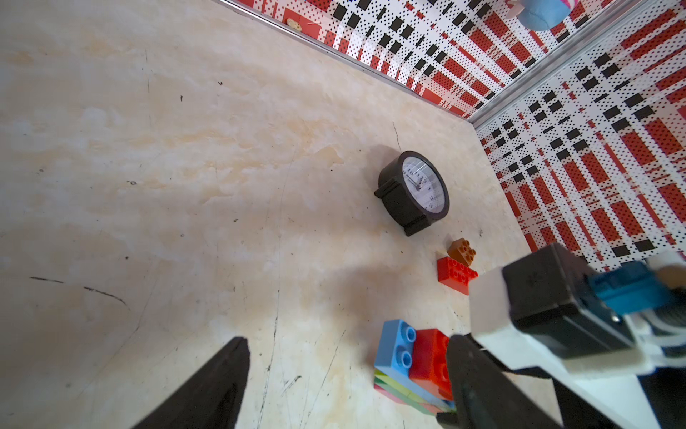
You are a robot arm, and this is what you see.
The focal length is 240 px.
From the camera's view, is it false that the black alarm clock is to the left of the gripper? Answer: yes
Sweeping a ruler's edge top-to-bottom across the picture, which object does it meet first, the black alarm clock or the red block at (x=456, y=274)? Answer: the black alarm clock
